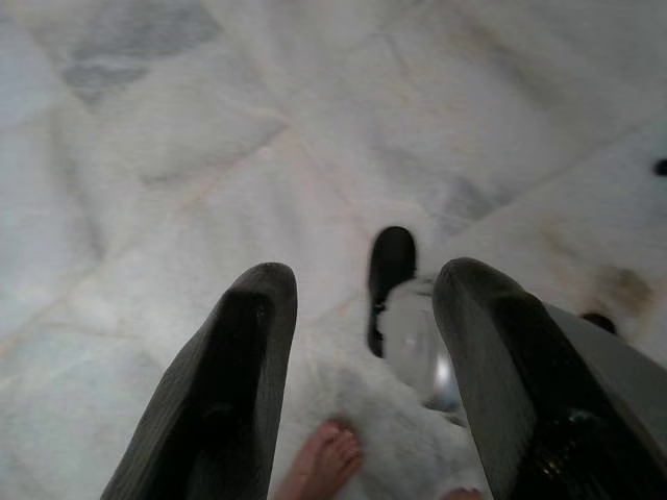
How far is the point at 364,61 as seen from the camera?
2.107 ft

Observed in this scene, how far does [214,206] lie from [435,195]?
1.129 feet

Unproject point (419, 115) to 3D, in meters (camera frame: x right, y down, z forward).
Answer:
(0.124, -0.207, 0.643)

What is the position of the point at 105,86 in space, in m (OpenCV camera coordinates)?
(-0.370, -0.261, 0.666)

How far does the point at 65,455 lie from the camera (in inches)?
27.27

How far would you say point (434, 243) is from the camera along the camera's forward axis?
25.66 inches

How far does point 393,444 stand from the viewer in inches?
26.16

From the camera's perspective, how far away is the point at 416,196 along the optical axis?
0.649 metres

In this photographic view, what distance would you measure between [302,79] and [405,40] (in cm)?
16.8

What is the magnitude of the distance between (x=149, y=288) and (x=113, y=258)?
76mm

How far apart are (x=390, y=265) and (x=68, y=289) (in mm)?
520

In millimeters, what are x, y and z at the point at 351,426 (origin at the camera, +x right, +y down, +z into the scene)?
(21, 277, 664)

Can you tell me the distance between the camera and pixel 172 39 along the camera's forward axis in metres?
0.657

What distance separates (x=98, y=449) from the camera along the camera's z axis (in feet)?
2.263

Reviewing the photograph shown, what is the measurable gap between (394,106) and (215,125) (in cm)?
27.9

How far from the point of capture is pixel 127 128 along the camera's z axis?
666mm

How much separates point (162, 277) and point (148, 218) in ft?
0.319

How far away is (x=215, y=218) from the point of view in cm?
66.5
